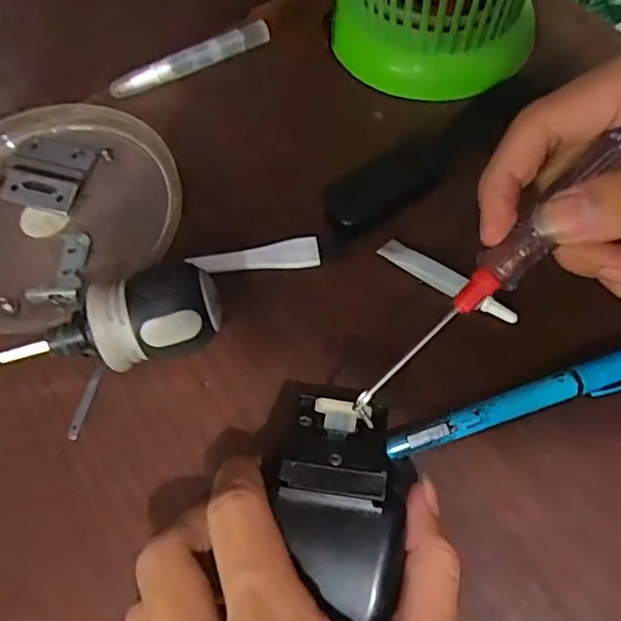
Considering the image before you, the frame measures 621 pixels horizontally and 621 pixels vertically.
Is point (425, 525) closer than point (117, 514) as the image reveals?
Yes

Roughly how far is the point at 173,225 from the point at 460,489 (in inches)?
7.10

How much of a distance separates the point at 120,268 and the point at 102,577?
134mm

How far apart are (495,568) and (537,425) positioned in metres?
0.058

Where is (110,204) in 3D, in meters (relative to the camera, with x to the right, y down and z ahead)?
(-0.103, -0.054, 0.296)

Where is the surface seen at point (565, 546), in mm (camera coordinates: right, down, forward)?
(96, 89, 220)

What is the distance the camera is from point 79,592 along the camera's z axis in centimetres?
21.7

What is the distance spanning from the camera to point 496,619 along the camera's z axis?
0.210 meters

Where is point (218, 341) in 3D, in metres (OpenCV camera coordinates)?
(-0.041, 0.014, 0.261)

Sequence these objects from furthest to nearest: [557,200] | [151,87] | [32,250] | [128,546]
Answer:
[151,87] → [32,250] → [128,546] → [557,200]

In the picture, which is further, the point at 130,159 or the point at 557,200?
the point at 130,159

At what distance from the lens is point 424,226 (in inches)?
10.88

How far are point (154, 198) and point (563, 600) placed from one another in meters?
0.250

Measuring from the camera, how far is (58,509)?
0.232 m

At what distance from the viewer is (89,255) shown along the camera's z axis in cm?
28.2

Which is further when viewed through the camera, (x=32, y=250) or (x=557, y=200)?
(x=32, y=250)

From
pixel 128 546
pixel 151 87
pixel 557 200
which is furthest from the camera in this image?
pixel 151 87

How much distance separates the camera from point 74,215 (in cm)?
29.4

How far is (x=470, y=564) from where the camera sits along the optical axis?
21.8 centimetres

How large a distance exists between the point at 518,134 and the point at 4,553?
24.5cm

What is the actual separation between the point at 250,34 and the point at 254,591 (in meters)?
0.300

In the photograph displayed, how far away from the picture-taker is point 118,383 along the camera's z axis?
0.253 m

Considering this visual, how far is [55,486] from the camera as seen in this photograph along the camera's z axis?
236mm
